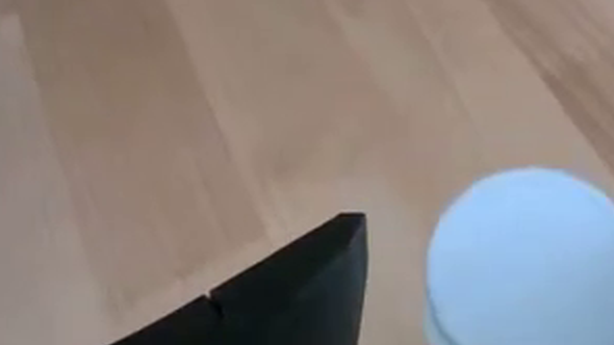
The camera is separated from the spot at (x=184, y=82) by 22.7cm.
The real-world distance between the spot at (x=184, y=82) and the spot at (x=148, y=231) is approximately 5.1cm.
The image puts the spot at (x=552, y=144) at a depth of 18.6cm.
From where the picture was taken, the spot at (x=535, y=200) is about 10.8cm away.
